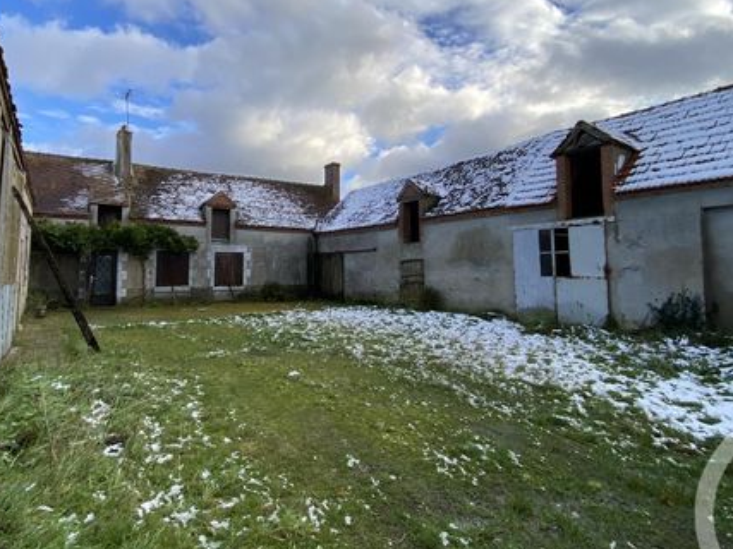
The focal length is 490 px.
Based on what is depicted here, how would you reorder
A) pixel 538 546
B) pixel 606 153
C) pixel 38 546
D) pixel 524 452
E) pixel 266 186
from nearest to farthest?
pixel 38 546
pixel 538 546
pixel 524 452
pixel 606 153
pixel 266 186

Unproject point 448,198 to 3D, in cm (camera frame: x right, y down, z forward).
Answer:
(301, -290, 1825)

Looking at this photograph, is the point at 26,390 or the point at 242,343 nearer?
the point at 26,390

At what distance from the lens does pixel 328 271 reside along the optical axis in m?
23.5

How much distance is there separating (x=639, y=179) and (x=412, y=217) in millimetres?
8497

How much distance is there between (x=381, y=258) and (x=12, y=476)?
56.1ft

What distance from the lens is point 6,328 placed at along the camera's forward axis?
833 cm

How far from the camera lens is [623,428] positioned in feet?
20.1

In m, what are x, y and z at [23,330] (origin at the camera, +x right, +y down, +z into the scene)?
(-8.52, 1.36, 11.77)

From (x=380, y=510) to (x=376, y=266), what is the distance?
662 inches

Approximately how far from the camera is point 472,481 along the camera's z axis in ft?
14.9

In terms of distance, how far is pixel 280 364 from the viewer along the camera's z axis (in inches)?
339

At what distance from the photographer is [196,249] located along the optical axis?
21.3 m

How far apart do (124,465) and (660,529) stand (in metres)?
4.28

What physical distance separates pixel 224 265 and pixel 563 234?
14718mm

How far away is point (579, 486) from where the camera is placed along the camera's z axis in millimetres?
4565

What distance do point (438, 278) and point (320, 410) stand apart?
1200 centimetres

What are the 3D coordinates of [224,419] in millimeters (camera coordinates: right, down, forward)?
(-1633, 1622, 5639)

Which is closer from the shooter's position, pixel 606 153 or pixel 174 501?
pixel 174 501

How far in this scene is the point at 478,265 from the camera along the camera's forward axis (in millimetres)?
16291

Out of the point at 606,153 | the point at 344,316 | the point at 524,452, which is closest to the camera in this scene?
the point at 524,452

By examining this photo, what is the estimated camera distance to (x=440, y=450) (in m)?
5.15

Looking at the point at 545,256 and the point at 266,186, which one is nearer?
the point at 545,256
